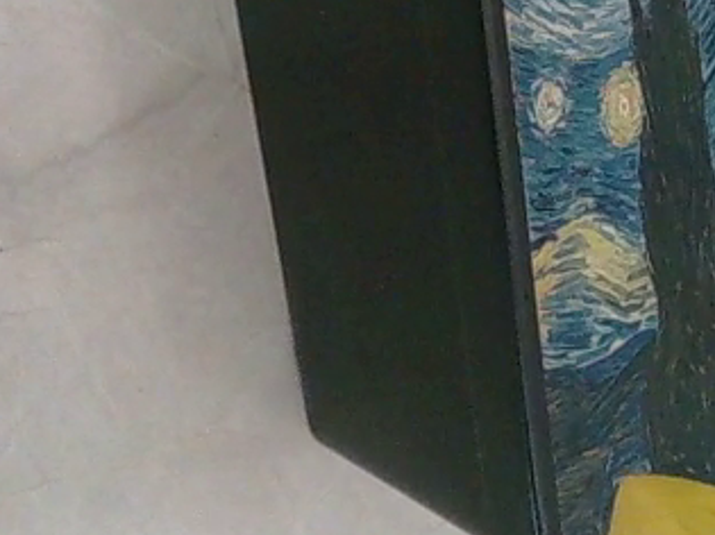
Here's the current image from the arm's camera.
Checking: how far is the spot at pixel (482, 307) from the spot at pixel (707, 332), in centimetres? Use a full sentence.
The estimated distance from the spot at pixel (707, 332) to the spot at pixel (482, 307) is 6.2 cm.
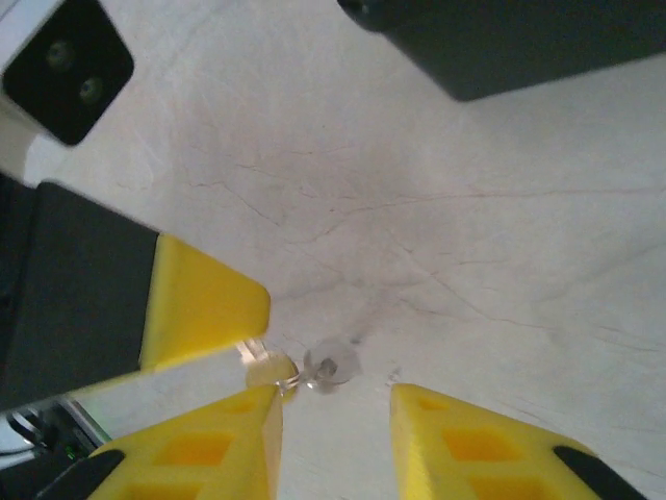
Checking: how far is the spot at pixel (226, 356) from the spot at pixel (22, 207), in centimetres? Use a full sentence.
The estimated distance from the spot at pixel (22, 207) to the spot at pixel (226, 356) is 17.8 cm.
